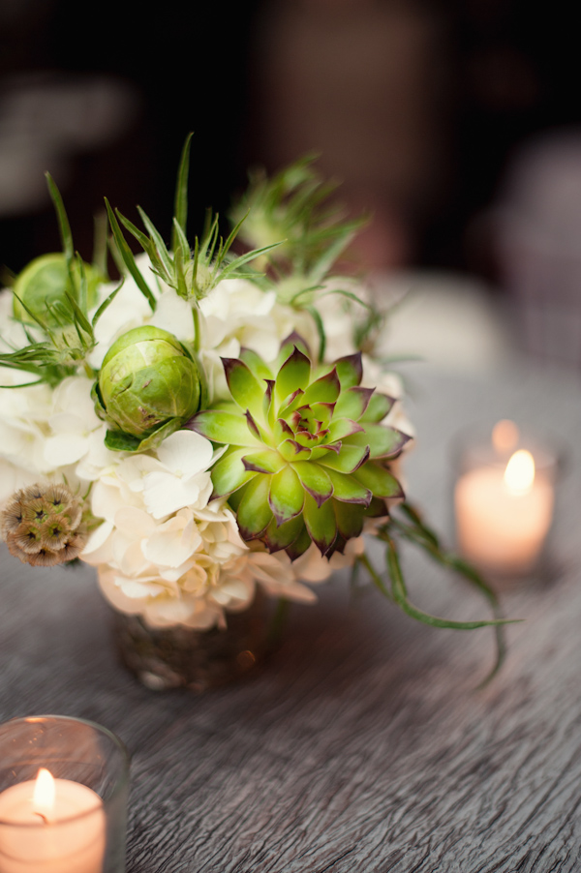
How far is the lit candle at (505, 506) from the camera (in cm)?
74.5
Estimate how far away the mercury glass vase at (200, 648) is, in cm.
59.6
